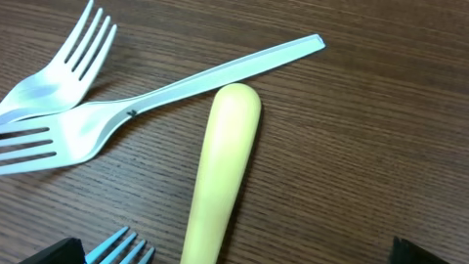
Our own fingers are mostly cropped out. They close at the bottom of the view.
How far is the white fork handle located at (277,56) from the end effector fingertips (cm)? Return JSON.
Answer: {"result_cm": 10.5}
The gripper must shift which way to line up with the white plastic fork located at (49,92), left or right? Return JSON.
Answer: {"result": "left"}
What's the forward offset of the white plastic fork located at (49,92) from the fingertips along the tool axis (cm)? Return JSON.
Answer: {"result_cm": 7.3}
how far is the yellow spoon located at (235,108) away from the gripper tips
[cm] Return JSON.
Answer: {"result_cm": 7.1}
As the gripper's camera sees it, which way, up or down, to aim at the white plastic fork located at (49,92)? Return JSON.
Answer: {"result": "up"}
